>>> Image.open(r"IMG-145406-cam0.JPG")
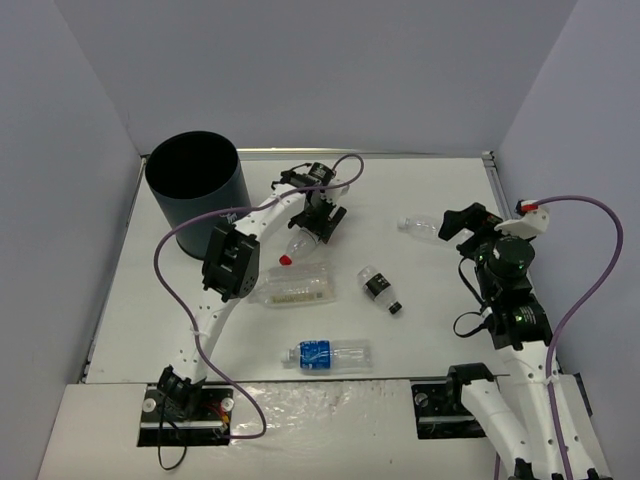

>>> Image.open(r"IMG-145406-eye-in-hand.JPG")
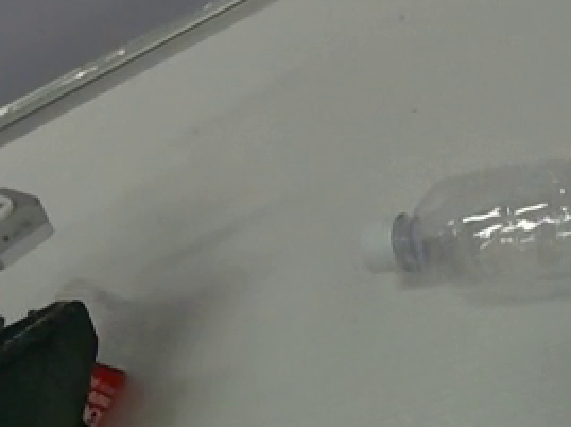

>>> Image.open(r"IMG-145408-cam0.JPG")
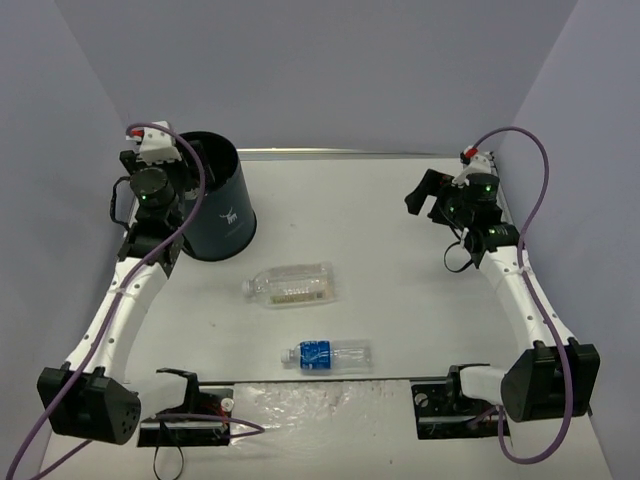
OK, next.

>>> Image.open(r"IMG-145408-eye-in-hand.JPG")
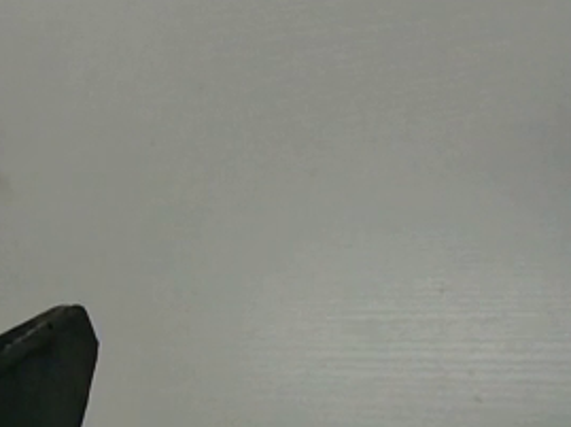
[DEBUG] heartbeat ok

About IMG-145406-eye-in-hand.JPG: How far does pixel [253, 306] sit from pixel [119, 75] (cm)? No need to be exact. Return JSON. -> {"answer_cm": 29}
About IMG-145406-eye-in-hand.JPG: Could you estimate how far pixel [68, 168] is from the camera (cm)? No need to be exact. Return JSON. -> {"answer_cm": 69}
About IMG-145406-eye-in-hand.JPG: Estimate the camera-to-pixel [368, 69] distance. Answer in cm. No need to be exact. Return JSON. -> {"answer_cm": 58}
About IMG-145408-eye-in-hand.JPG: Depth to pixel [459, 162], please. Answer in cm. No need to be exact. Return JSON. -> {"answer_cm": 38}
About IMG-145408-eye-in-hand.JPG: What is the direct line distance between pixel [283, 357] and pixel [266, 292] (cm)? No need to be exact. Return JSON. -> {"answer_cm": 3}
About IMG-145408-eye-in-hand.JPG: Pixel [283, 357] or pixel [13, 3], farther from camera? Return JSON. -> {"answer": "pixel [13, 3]"}
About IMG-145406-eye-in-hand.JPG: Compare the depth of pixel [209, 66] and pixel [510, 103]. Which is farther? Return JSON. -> {"answer": "pixel [209, 66]"}
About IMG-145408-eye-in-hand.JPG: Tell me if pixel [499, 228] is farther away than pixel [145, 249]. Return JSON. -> {"answer": false}
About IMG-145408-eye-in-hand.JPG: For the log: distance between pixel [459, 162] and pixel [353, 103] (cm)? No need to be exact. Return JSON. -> {"answer_cm": 6}
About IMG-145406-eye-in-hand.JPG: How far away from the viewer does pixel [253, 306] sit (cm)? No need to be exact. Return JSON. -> {"answer_cm": 53}
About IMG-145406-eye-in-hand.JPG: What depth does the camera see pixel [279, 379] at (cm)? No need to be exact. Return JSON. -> {"answer_cm": 50}
